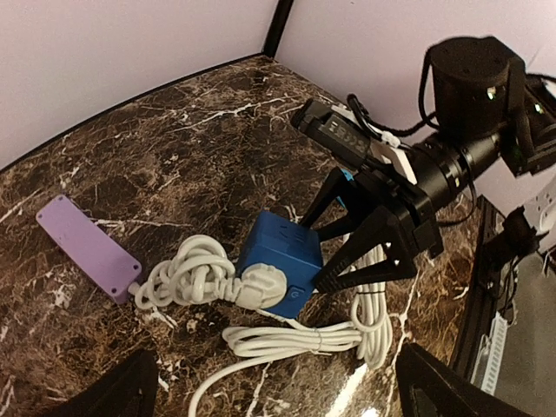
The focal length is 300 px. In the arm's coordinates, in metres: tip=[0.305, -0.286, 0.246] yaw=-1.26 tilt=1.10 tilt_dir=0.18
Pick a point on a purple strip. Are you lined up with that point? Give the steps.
Purple strip: pixel (88, 248)
Spot straight below the gripper: (222, 394)
Error right in the picture ≈ -0.173 m
Error up in the picture ≈ 0.139 m
Picture right, in the arm's axes = (cos(yaw), sin(yaw)) = (cos(-1.26), sin(-1.26)) = (0.306, -0.952)
Picture up, in the arm's axes = (-sin(yaw), cos(yaw)) = (0.952, 0.306)
Move = error right · picture right + error up · picture up = -0.173 · (0.306, -0.952) + 0.139 · (0.952, 0.306) = (0.079, 0.207) m
Goal = tip + move = (0.305, -0.286) + (0.079, 0.207) = (0.384, -0.079) m
Distance to move = √(0.079² + 0.207²) = 0.222 m
Lined up (within 0.02 m)? 0.222 ≥ 0.02, so no
